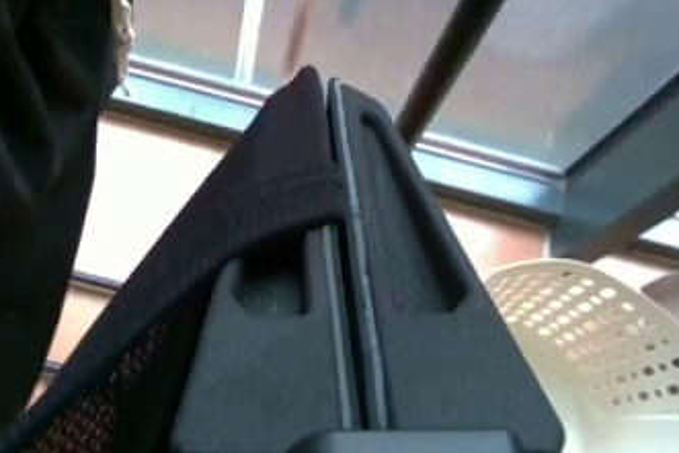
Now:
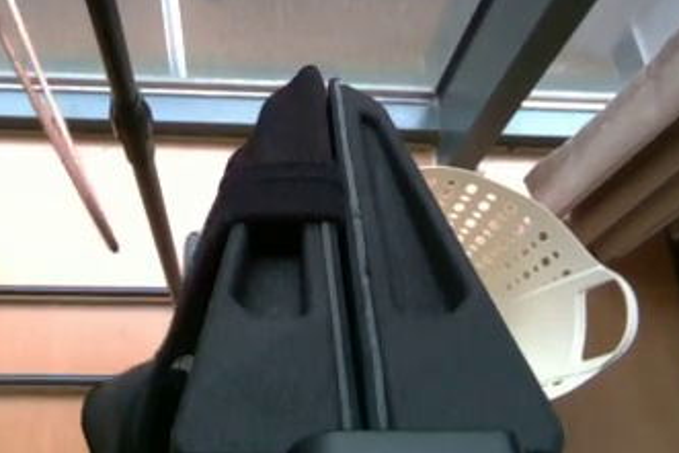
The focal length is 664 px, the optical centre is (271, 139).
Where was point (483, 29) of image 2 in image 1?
[649, 126]
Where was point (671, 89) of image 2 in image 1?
out of view
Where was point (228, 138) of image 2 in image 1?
hidden
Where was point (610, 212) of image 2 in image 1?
out of view
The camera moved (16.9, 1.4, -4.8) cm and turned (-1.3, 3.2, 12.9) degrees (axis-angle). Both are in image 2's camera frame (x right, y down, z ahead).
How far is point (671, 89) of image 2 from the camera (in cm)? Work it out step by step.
Same point in image 1: out of view, so can't triangulate
Estimated depth ≈ 89.7 cm
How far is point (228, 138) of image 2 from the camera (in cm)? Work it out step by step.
Same point in image 1: hidden, so can't triangulate
Estimated depth ≈ 144.0 cm
